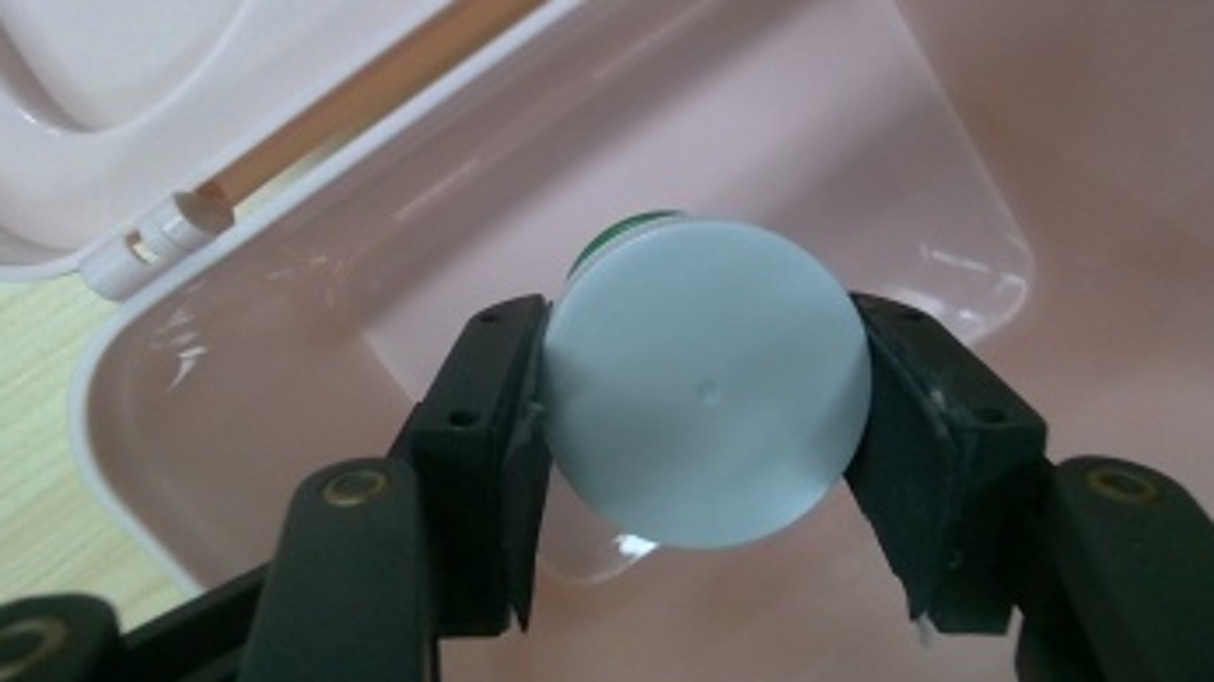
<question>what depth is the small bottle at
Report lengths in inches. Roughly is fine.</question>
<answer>~3 inches</answer>
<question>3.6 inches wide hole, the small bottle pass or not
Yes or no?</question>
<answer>yes</answer>
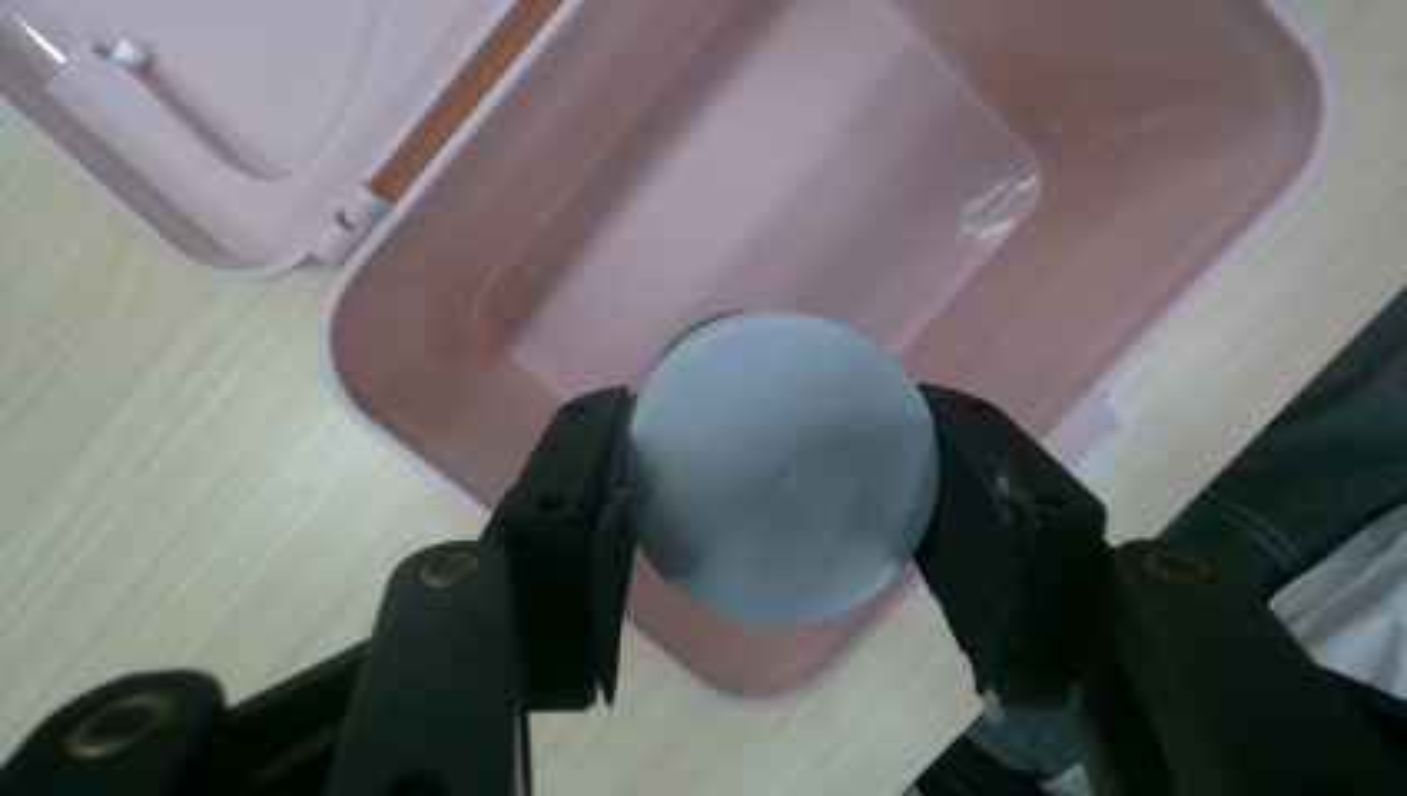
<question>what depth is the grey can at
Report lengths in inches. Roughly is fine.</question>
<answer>~3 inches</answer>
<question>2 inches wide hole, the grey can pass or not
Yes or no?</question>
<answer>yes</answer>
